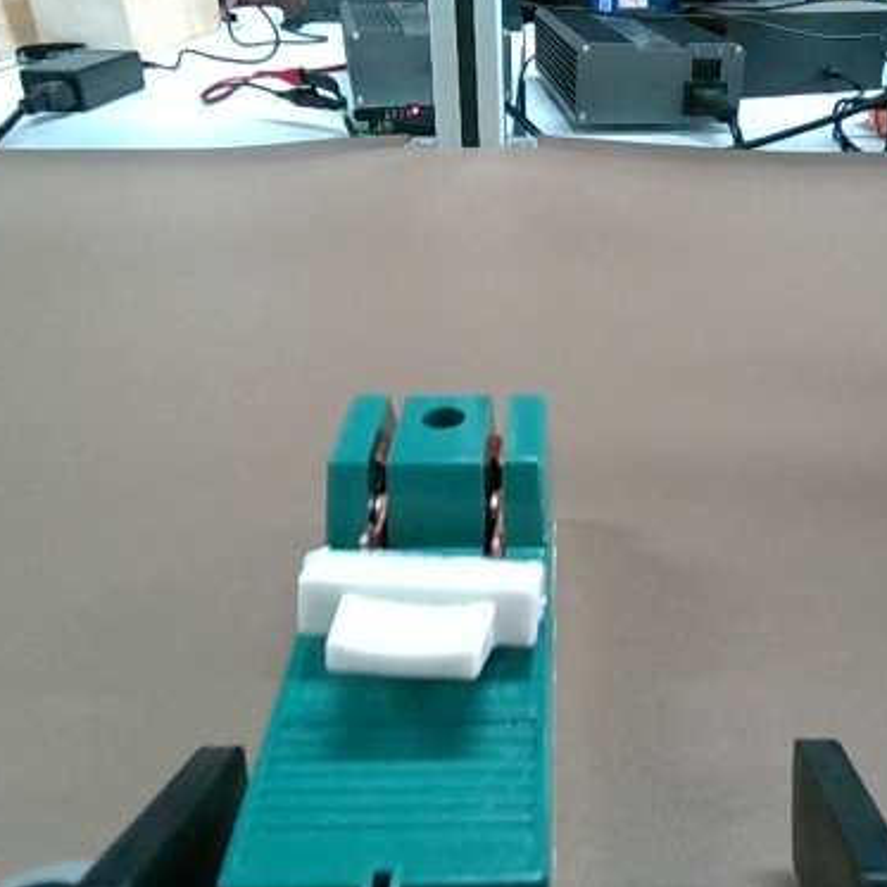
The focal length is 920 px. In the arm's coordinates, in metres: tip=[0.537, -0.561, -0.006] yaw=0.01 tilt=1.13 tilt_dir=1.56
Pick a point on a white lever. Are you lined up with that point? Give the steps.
White lever: pixel (422, 617)
Where the gripper would land, going straight down: (525, 762)
Gap right in the image ~ -0.015 m
Gap up in the image ~ -0.006 m (measured parallel to the ground, though from here the point appears above the landing spot)
Image right, in the arm's axes = (cos(yaw), sin(yaw)) = (cos(0.01), sin(0.01)) = (1.000, 0.010)
Image up, in the arm's axes = (-sin(yaw), cos(yaw)) = (-0.010, 1.000)
Move = gap right * image right + gap up * image up = -0.015 * (1.000, 0.010) + (-0.006) * (-0.010, 1.000) = (-0.015, -0.006) m
Goal = tip + move = (0.537, -0.561) + (-0.015, -0.006) = (0.522, -0.567) m
Length of the move = sqrt((-0.015)**2 + (-0.006)**2) = 0.016 m
Lined up (within 0.02 m)? 0.016 < 0.02, so yes
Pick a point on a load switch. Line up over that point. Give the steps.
Load switch: pixel (412, 762)
Where the gripper would land, going straight down: (525, 762)
Gap right in the image ~ -0.015 m
Gap up in the image ~ -0.022 m
Image right, in the arm's axes = (cos(yaw), sin(yaw)) = (cos(0.01), sin(0.01)) = (1.000, 0.010)
Image up, in the arm's axes = (-sin(yaw), cos(yaw)) = (-0.010, 1.000)
Move = gap right * image right + gap up * image up = -0.015 * (1.000, 0.010) + (-0.022) * (-0.010, 1.000) = (-0.015, -0.022) m
Goal = tip + move = (0.537, -0.561) + (-0.015, -0.022) = (0.522, -0.583) m
Length of the move = sqrt((-0.015)**2 + (-0.022)**2) = 0.027 m
Lined up before the move (within 0.02 m)? 0.027 >= 0.02, so no
